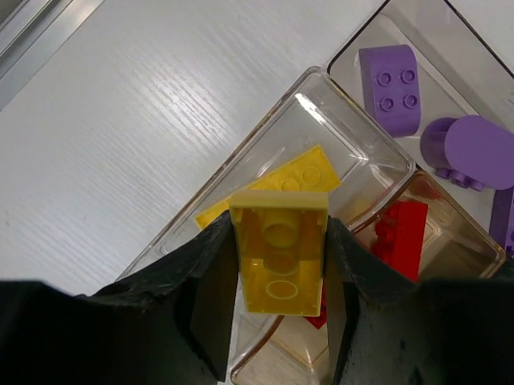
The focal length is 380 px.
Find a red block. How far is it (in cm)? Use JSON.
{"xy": [400, 227], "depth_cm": 24.2}
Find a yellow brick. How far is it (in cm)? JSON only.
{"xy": [281, 225], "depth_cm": 12.9}
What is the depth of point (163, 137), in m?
0.253
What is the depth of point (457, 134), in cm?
24.4
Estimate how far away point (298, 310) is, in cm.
15.1
